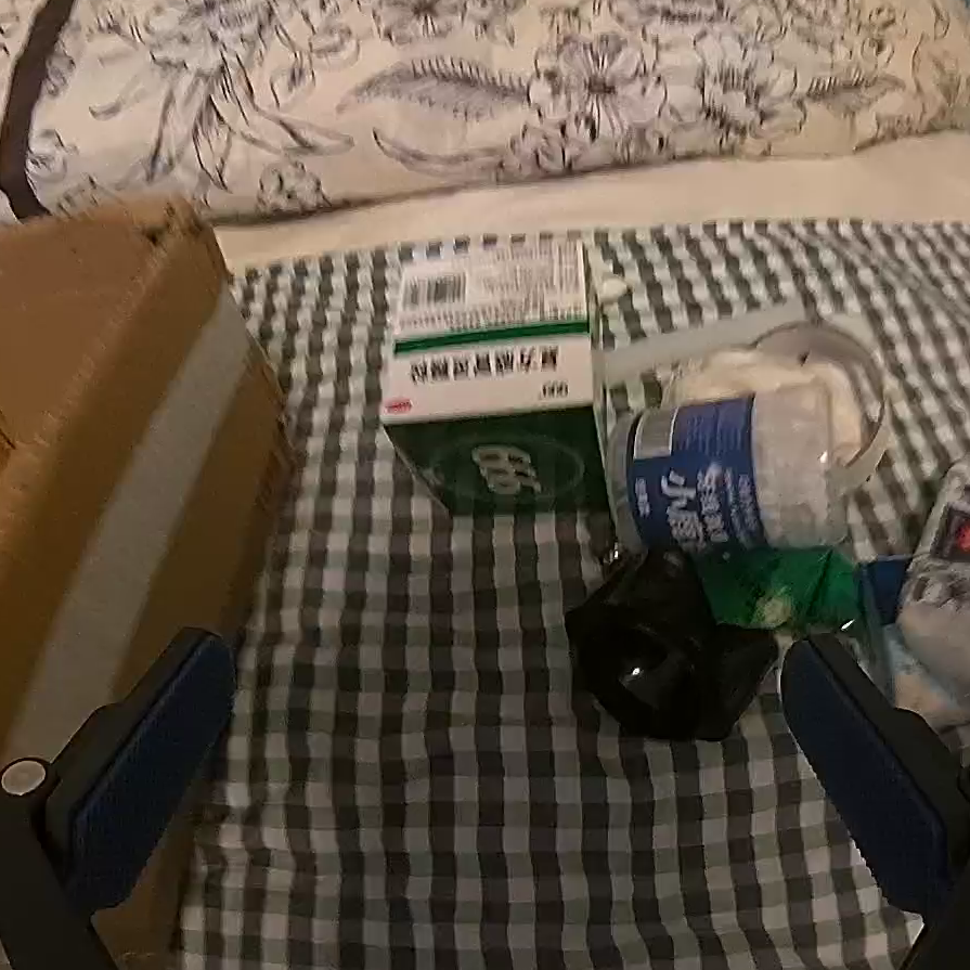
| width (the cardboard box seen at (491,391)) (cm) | 7.6 |
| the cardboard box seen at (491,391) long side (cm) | 11.2 |
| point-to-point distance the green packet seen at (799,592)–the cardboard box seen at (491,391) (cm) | 14.0 |
